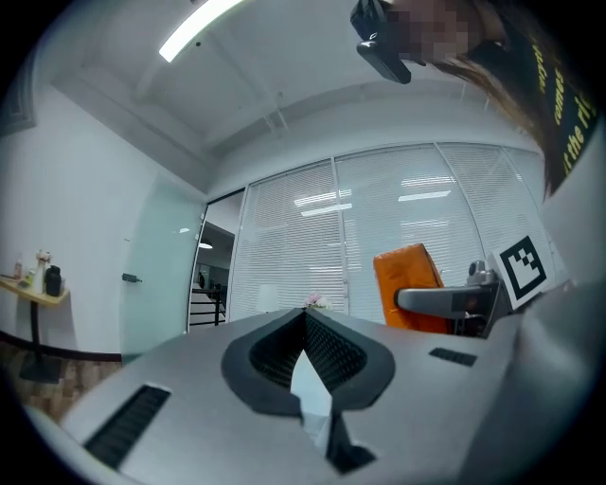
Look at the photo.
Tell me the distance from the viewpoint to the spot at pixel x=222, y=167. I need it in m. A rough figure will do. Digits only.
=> 2.3
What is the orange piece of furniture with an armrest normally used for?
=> It is a chair, which is normally used for sitting on.
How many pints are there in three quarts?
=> Six pints
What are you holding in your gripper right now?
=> My gripper doesn't appear to be holding any object.
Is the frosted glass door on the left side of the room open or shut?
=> The frosted glass door is standing open.
